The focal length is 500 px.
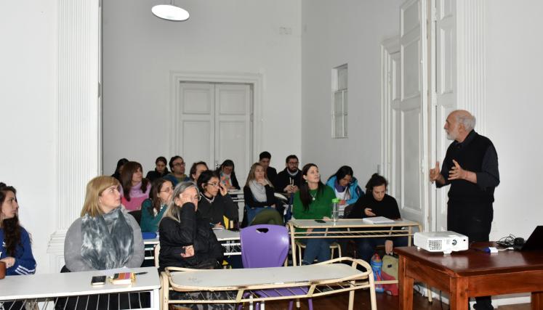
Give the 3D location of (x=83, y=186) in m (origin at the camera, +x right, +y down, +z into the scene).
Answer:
(-1.46, 0.25, 3.88)

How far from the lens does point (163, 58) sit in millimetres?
8898

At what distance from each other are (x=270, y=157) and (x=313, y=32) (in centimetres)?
235

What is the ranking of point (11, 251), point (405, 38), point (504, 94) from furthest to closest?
point (405, 38)
point (504, 94)
point (11, 251)

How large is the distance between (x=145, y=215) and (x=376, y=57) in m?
3.65

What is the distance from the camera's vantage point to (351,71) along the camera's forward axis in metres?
7.24

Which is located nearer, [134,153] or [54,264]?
[54,264]

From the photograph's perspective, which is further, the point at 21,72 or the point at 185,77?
the point at 185,77

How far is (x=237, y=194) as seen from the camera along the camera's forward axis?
767cm

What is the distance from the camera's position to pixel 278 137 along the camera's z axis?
9.48 meters

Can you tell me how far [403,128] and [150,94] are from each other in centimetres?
484

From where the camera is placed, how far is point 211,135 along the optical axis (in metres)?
9.40

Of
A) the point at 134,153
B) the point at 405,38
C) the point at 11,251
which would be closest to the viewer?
the point at 11,251

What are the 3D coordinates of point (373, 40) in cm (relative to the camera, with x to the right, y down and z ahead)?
(134, -151, 657)

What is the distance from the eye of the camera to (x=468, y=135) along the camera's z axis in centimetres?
373

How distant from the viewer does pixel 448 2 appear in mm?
4551

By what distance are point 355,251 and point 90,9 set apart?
3.44 meters

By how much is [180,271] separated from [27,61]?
7.22 feet

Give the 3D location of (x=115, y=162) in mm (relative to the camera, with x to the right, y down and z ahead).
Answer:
(-2687, 125, 8602)

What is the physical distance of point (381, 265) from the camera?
491cm

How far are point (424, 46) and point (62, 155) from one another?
136 inches

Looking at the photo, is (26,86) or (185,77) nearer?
(26,86)

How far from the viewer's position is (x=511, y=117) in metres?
4.44
